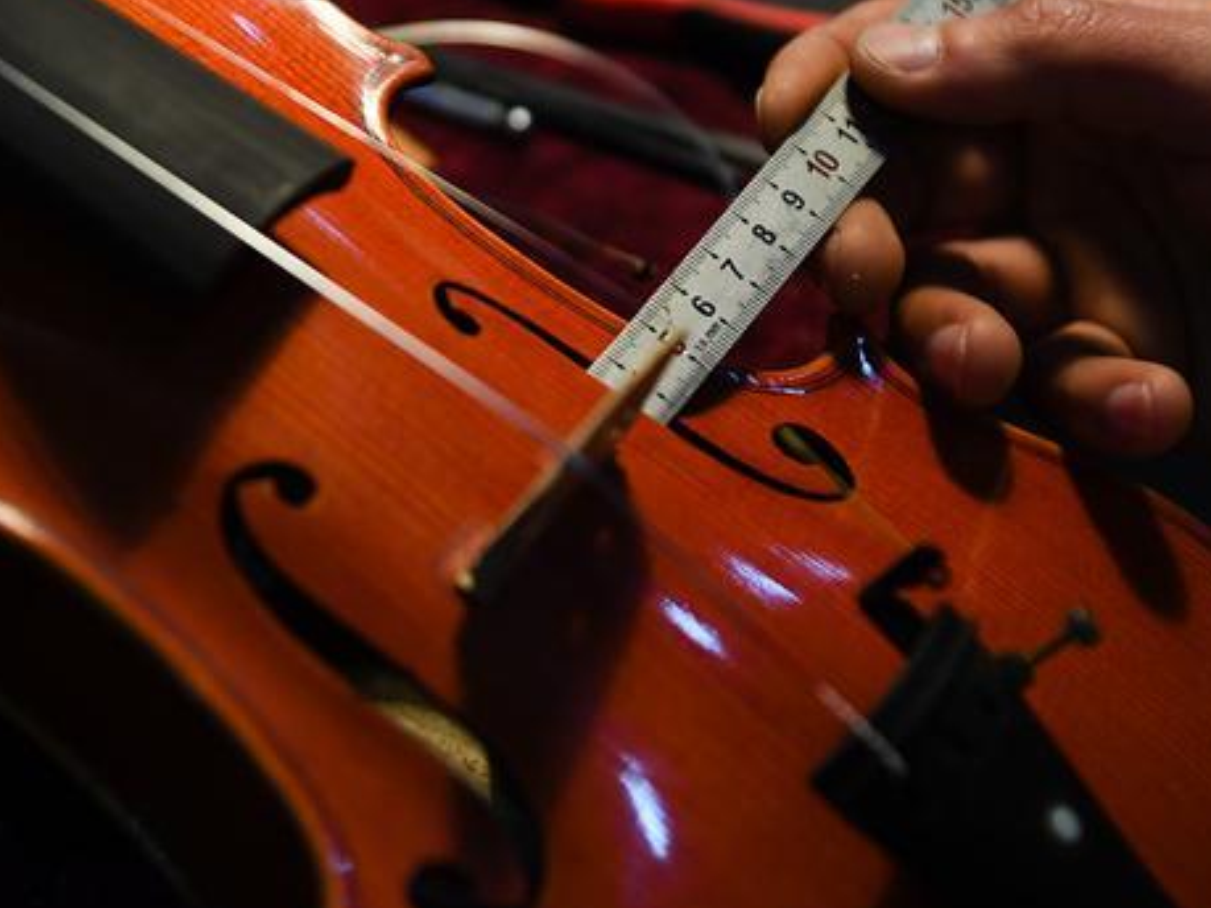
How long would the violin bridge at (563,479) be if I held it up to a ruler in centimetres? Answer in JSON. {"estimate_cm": 4.0}
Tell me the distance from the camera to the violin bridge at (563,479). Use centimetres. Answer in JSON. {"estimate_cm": 21.6}
